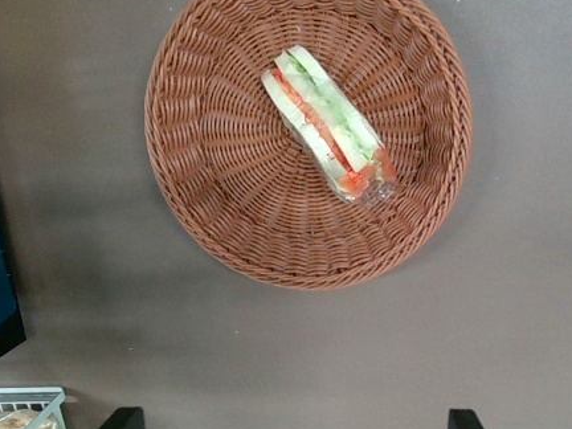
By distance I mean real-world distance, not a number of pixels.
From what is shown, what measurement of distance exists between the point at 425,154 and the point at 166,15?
0.914 feet

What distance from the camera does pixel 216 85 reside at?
0.510m

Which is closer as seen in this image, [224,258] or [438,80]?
[438,80]

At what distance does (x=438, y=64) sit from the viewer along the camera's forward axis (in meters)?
0.426

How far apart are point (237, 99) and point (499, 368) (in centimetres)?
39.9

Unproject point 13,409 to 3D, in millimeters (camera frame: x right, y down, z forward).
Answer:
(-344, 249, 670)

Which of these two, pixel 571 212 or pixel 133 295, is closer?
pixel 571 212

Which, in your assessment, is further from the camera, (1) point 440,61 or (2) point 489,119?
(2) point 489,119

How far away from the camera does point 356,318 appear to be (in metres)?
0.556

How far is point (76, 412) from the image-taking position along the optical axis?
0.663 meters

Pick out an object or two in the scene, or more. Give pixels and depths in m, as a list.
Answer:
- sandwich (329, 138): 0.403 m
- round reddish-brown basket (204, 178): 0.528 m

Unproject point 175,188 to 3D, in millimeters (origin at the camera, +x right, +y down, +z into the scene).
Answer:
(-104, -24, 506)

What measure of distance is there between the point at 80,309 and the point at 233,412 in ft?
0.717

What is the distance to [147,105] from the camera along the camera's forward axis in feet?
1.605

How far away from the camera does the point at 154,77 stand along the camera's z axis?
18.94 inches

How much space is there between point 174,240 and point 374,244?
221 mm

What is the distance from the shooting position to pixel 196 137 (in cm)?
52.4

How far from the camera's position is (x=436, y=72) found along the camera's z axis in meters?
0.436
